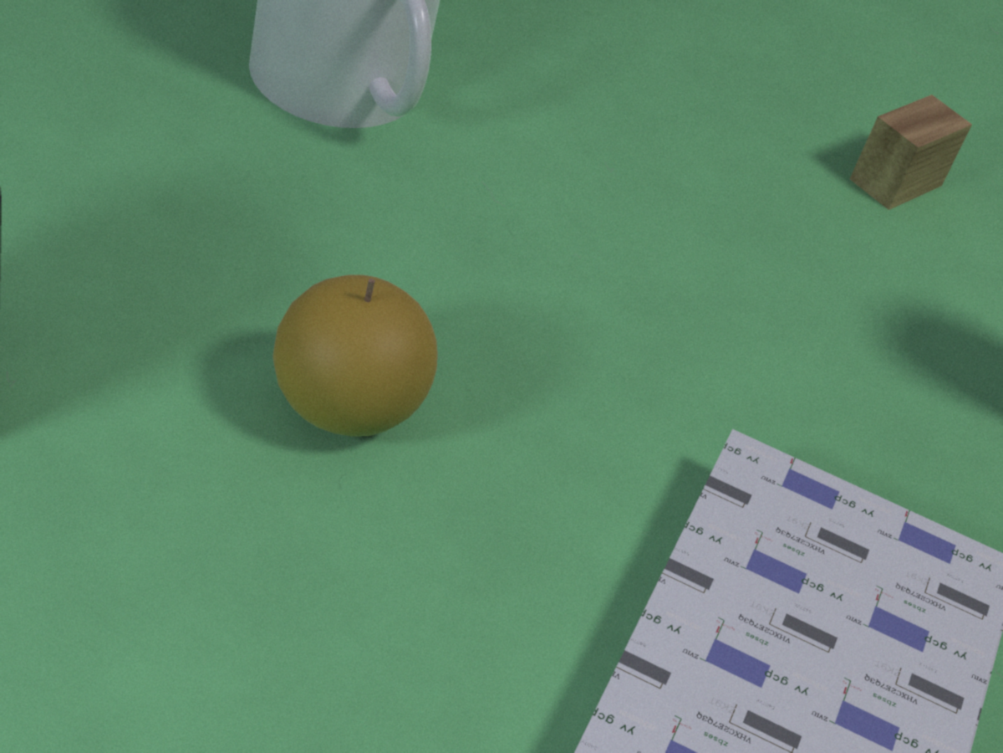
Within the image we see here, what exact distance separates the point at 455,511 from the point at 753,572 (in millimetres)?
120

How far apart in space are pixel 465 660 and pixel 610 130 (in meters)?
0.358

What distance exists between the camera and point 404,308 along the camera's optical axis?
26.54 inches

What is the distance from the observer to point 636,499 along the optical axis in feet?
2.327

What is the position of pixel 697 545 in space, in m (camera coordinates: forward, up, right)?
(0.664, -0.066, 0.076)

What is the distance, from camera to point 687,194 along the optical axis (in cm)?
86.8

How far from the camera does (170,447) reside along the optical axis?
0.675 m

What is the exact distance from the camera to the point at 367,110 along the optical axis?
2.767ft

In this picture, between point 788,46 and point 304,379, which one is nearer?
point 304,379

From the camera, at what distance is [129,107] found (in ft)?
2.696

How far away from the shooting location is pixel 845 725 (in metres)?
0.616

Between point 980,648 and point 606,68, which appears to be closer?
point 980,648

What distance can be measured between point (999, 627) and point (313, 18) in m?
0.412

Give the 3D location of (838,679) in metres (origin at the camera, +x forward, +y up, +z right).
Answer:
(0.631, -0.112, 0.124)

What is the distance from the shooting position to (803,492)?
2.287ft

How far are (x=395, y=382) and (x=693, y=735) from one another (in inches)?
6.96

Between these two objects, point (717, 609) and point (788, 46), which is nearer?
point (717, 609)

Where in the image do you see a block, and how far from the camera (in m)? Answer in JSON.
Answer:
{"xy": [910, 151], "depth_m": 0.873}
